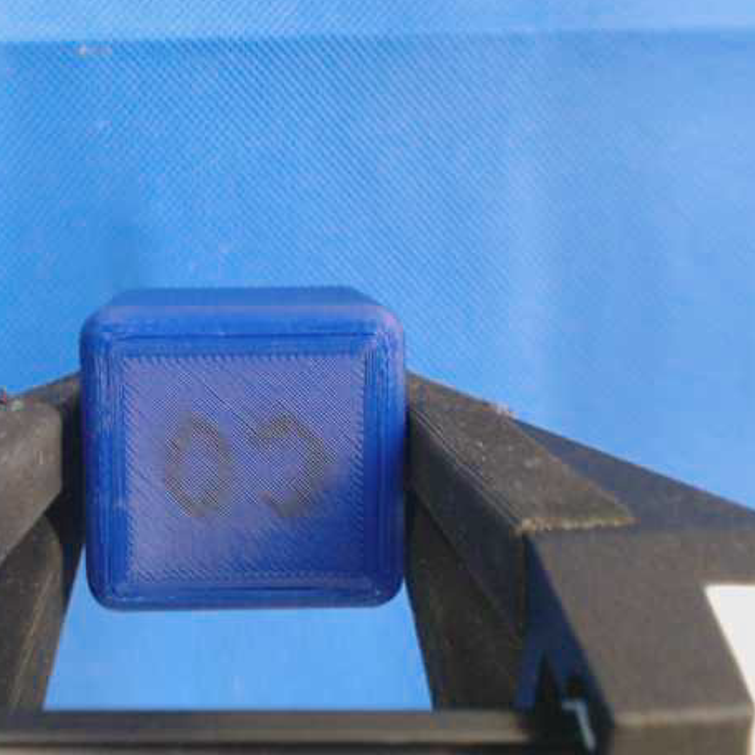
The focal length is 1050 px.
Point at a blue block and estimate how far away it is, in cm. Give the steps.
Pixel: (242, 450)
Edge pixels: (82, 451), (401, 446)
Size in the image = sqrt((401 - 82)^2 + (451 - 446)^2) = 319 px
True size: about 3.8 cm
Distance = focal length * true size / size in the image = 1050 * 3.8 / 319 = 12.5 cm
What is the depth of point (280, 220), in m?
0.218
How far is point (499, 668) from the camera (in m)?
0.122
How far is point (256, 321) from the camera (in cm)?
12.3
